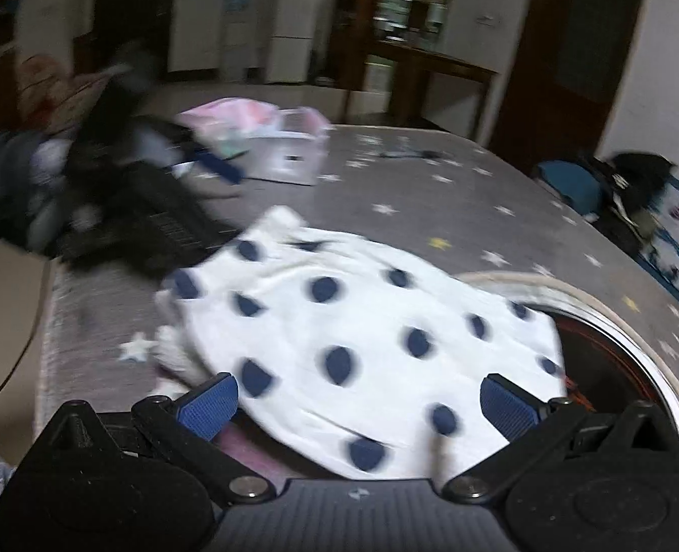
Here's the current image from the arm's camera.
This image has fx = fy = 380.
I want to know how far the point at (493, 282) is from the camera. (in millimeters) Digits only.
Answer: 328
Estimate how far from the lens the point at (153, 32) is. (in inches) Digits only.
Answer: 130.4
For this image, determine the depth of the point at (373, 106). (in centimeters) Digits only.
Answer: 364.4
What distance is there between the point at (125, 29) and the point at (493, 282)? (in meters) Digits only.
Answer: 4.819
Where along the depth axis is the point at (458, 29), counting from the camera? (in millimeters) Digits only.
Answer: 2492
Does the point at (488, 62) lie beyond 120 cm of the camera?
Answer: Yes.
